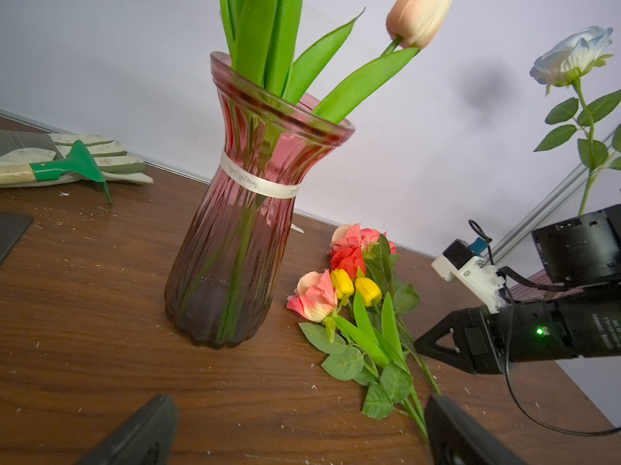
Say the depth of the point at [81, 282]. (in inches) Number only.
9.3
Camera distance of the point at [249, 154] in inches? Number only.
6.6
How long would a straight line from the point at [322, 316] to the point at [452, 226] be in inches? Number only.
22.4
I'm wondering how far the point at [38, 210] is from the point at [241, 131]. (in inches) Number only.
11.2
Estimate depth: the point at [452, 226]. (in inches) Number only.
29.0
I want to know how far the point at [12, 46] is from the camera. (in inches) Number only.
14.3
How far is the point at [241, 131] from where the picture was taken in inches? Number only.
6.3
